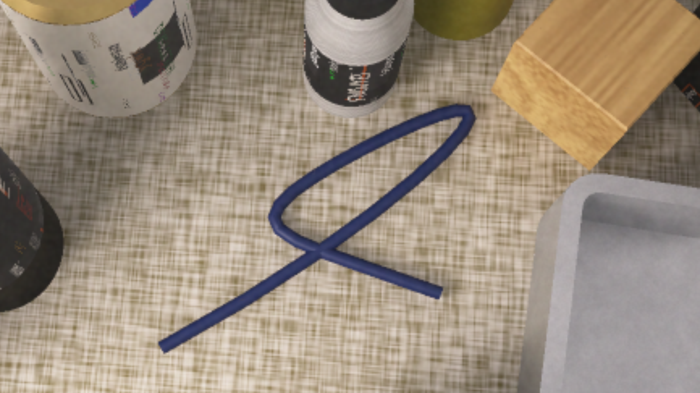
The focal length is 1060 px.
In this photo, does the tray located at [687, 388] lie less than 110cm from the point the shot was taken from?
yep

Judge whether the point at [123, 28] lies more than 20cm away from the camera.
yep

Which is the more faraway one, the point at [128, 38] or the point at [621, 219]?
point at [621, 219]

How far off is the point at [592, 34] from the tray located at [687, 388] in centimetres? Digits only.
15.1

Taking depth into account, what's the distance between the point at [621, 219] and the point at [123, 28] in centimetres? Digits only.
22.3

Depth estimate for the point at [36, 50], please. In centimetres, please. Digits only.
41.8

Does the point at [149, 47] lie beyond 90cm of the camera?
nope

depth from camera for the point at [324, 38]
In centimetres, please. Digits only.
41.5

